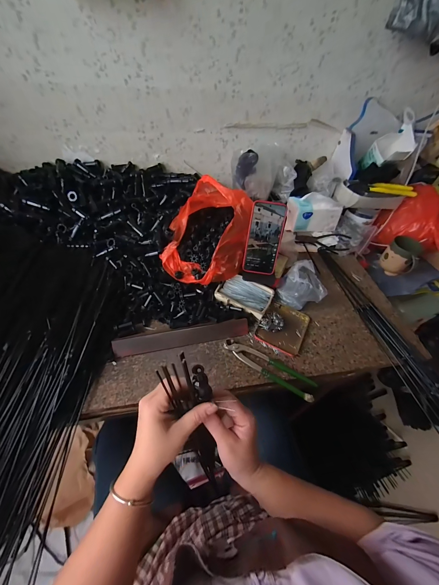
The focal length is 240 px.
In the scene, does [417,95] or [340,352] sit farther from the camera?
[417,95]

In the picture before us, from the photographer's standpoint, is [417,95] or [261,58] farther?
[417,95]

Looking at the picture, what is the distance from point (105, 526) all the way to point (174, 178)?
78.1 centimetres

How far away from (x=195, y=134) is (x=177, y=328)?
574 millimetres

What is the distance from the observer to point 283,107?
2.265ft

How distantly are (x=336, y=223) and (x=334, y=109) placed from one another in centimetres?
33.3

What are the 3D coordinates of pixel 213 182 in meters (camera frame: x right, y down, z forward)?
(-0.015, -0.267, 0.586)

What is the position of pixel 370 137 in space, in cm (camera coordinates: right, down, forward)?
(47.9, -49.2, 76.3)

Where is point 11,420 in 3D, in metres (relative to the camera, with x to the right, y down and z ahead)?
(-0.327, 0.202, 0.379)

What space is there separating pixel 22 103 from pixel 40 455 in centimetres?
77.7

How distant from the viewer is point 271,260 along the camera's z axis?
1.890 feet

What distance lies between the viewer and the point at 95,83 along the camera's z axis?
58.2cm

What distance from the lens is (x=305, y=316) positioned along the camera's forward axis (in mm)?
587

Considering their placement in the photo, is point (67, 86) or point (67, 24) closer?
point (67, 24)

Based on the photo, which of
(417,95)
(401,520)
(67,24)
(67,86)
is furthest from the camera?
(401,520)

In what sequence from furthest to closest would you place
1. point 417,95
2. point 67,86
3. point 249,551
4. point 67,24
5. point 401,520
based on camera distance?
point 401,520 > point 417,95 > point 67,86 > point 67,24 > point 249,551

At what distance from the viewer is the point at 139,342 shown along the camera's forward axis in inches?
19.55

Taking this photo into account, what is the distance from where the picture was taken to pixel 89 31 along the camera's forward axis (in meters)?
0.515

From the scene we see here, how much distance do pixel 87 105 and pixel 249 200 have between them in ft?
1.594

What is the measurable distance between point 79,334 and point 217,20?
0.743 metres

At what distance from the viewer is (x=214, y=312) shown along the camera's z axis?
0.561 m

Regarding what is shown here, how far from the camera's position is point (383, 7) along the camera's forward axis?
1.852 feet

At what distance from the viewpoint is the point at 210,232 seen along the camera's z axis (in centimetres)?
62.3
